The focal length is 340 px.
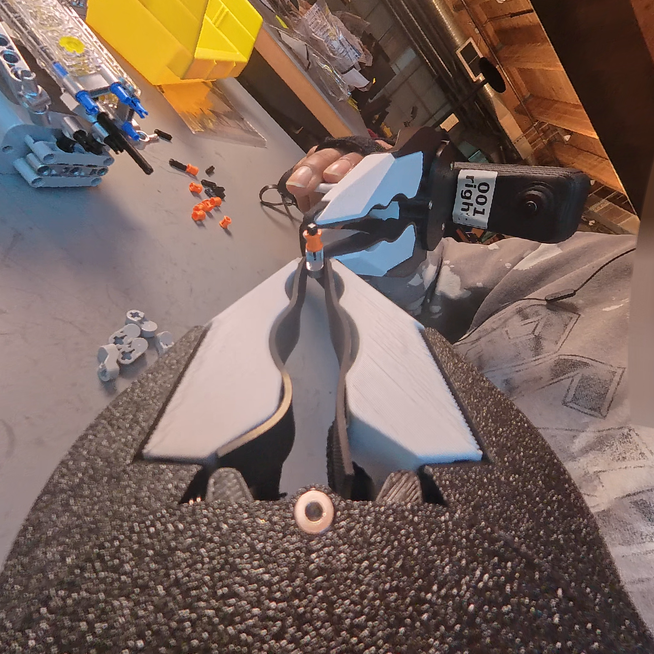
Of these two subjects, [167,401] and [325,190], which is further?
[325,190]

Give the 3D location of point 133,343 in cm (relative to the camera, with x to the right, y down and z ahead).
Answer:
(-9.1, 0.6, 15.9)

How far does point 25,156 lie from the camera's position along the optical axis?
0.15 metres

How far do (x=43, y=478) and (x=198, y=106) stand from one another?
407 millimetres

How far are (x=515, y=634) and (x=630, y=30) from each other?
4618mm

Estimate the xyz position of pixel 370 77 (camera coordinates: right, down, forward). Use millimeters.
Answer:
(612, -3529, 4434)

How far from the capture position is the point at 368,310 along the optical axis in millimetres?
103

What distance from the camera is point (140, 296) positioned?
0.18m

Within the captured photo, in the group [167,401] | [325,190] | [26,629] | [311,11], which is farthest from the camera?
[311,11]

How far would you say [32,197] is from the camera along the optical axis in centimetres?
16.2

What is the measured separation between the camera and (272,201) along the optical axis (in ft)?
1.27

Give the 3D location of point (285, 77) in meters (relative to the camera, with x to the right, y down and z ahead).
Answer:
(-0.071, -0.435, 0.544)

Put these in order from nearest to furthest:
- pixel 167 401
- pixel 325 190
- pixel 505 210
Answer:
1. pixel 167 401
2. pixel 325 190
3. pixel 505 210

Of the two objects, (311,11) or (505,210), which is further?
(311,11)

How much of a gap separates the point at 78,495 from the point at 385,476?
0.184ft

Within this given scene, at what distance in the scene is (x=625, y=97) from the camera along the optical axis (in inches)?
124.47

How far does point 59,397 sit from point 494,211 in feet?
0.87

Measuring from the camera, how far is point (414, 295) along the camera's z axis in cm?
44.3

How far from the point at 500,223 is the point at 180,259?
21.9 cm

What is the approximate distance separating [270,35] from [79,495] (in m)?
0.68

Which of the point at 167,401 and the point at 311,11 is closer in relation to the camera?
the point at 167,401

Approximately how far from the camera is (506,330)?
33.5cm

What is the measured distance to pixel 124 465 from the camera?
64 millimetres
